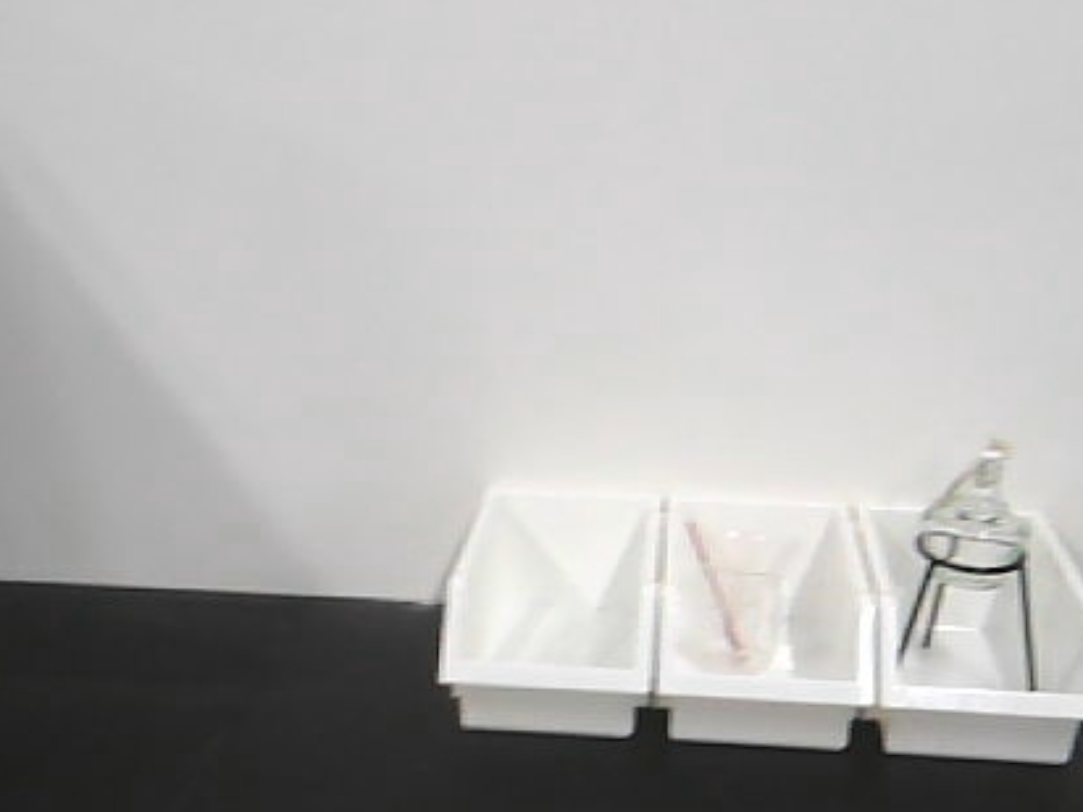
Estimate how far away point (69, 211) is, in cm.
109.9
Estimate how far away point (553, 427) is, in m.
1.122
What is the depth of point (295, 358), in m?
1.120
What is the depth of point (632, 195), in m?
1.032
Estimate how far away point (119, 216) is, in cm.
110.0
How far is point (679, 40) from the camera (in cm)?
98.1
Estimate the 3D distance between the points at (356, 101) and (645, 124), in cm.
23.2
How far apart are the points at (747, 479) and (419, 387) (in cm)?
29.5
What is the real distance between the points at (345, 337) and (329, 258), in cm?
6.7
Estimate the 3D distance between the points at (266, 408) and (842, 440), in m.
0.501
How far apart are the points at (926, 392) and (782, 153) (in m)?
0.227
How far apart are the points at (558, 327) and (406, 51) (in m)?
0.245
